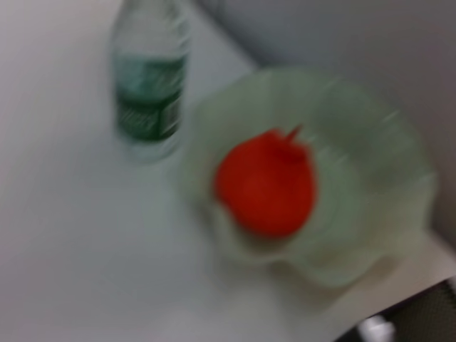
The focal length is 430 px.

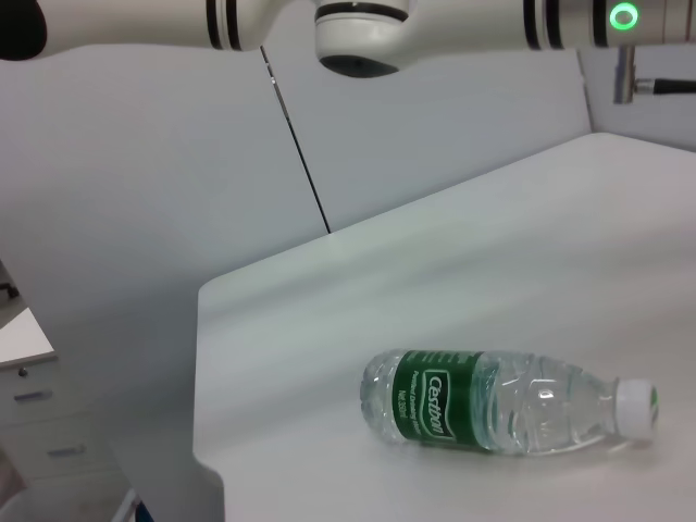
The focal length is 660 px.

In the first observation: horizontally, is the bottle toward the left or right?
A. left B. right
A

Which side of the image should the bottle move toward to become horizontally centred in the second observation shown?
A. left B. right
A

